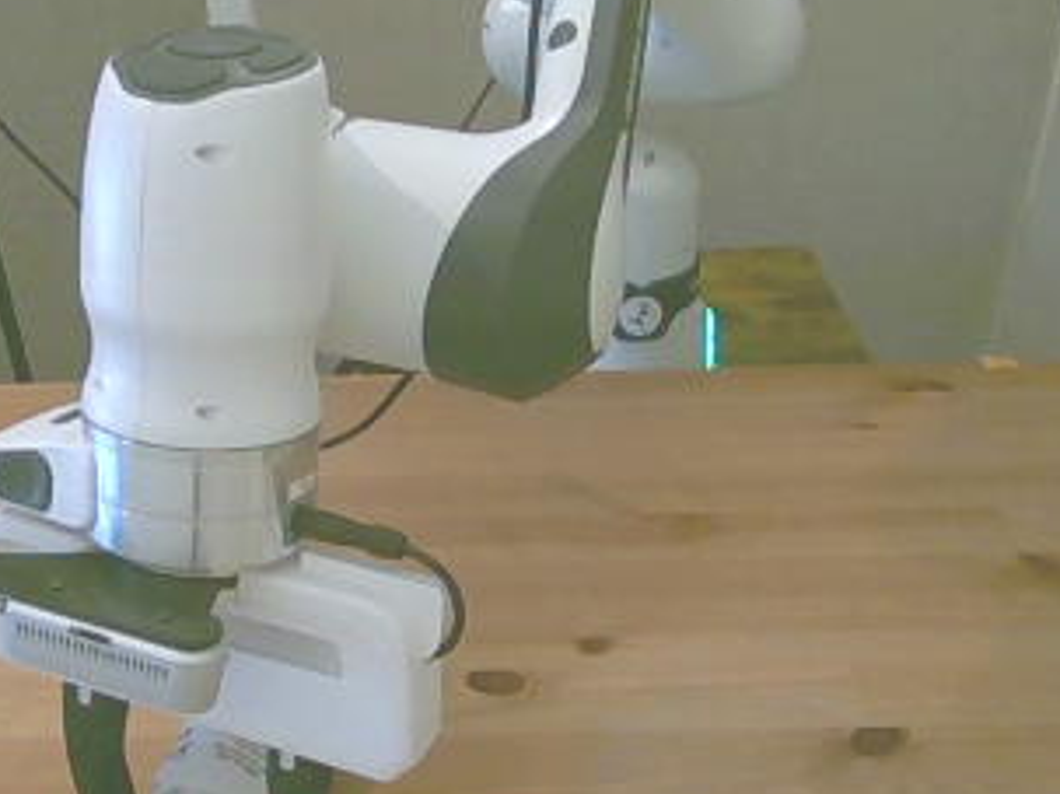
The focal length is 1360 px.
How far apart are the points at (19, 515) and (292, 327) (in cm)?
14.2
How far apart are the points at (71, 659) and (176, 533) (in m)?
0.106
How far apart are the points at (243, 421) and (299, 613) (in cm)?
7.7
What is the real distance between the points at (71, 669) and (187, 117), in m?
0.245
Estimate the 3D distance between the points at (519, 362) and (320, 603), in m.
0.115
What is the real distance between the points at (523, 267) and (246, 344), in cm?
10.3
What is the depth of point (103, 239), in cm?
44.8
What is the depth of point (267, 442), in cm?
47.9
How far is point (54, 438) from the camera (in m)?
0.504
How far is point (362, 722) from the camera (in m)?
0.499
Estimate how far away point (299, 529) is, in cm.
50.0
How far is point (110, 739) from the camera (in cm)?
57.8
